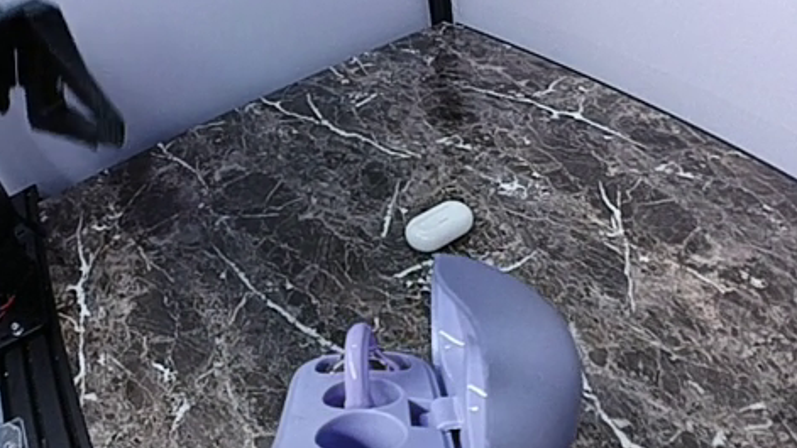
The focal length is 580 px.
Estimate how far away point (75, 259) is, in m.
0.598
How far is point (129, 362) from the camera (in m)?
0.472
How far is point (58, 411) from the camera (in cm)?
43.1
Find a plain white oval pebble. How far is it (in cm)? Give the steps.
Location: (447, 222)
Endpoints: (409, 241), (471, 210)
Span in the image = sqrt((471 - 409)**2 + (241 - 210)**2) = 69 px
Actual span ~ 6.5 cm
Distance from the camera = focal length * actual span / span in the image = 580 * 6.5 / 69 = 54.6 cm
